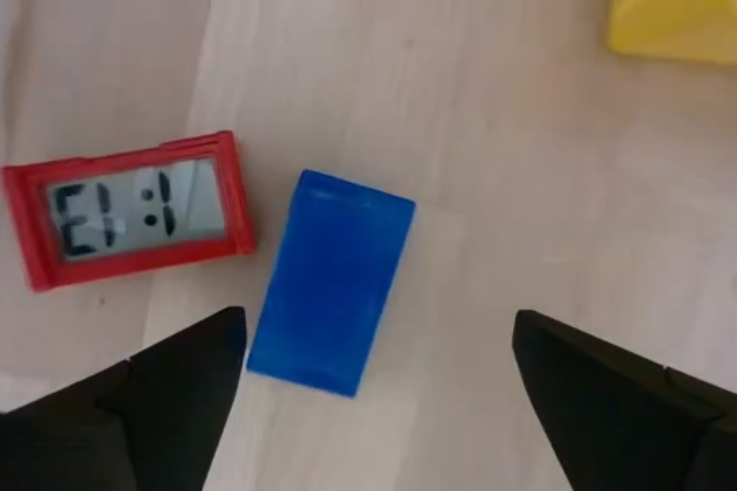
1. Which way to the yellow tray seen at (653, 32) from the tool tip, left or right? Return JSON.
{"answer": "right"}
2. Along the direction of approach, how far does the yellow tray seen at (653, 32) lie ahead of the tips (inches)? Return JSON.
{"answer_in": 1.7}
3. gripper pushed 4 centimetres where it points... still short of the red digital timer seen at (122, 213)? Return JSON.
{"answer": false}
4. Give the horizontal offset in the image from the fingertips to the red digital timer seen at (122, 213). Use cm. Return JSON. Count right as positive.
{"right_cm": -7.1}
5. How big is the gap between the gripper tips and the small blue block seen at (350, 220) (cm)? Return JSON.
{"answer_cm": 3.3}
